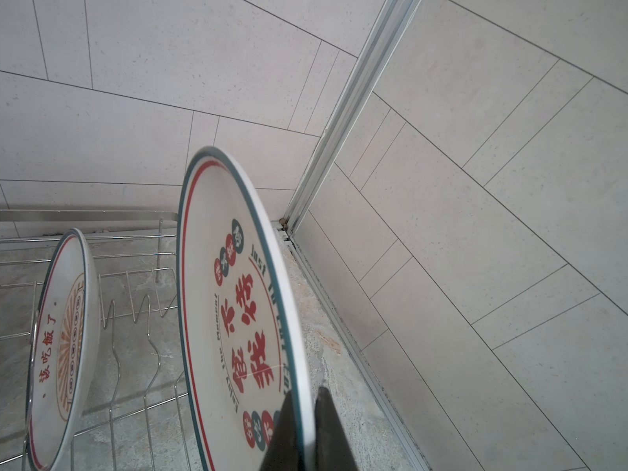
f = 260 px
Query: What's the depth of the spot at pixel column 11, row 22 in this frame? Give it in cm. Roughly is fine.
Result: About 24 cm
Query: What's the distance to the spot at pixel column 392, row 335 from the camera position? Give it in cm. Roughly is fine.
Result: About 48 cm
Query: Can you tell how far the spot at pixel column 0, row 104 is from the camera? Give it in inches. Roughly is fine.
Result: About 10 in
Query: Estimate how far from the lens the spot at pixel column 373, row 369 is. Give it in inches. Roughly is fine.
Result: About 20 in
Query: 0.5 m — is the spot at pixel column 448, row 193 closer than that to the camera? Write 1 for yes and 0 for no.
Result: 1
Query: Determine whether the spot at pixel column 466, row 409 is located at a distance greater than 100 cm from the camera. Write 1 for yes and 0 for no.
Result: 0
